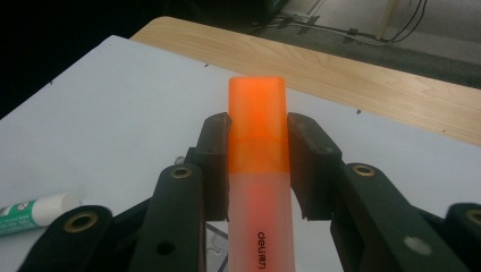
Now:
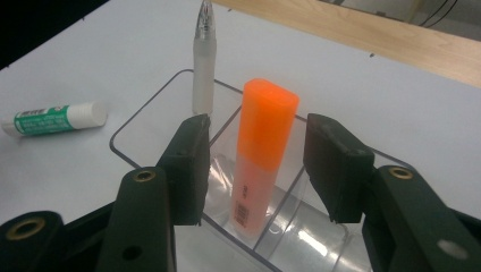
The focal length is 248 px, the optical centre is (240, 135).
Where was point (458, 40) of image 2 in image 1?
[440, 84]
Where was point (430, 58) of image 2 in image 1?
[416, 106]
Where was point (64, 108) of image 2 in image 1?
[29, 205]
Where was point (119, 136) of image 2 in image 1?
hidden
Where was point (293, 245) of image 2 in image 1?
out of view
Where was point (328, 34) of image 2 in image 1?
[310, 84]
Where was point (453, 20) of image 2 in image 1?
[421, 33]
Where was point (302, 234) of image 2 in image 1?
out of view
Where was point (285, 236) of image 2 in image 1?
out of view
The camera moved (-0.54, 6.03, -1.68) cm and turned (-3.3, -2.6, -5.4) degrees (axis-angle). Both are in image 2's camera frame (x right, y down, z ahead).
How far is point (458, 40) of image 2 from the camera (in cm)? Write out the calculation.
Same point in image 1: (440, 84)
Lens distortion: small
Without the rotation = (440, 84) rotated by (3.3, 2.6, 5.4) degrees = (467, 87)
Parallax in y = 87 − 40 = 47 px
Pixels from centre = 87 − 135 = -48 px
Depth = (focal length × move down − pixels from centre × move ahead) / parallax = (248 × 6.03 − (-48) × (-1.68)) / 47 = (1495.44 − 80.64) / 47 = 1414.8 / 47 = 30.1 cm
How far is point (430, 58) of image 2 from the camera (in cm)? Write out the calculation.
Same point in image 1: (416, 106)
Lens distortion: small
Without the rotation = (416, 106) rotated by (3.3, 2.6, 5.4) degrees = (437, 108)
Parallax in y = 108 − 58 = 50 px
Pixels from centre = 108 − 135 = -27 px
Depth = (focal length × move down − pixels from centre × move ahead) / parallax = (248 × 6.03 − (-27) × (-1.68)) / 50 = (1495.44 − 45.36) / 50 = 1450.08 / 50 = 29.0 cm
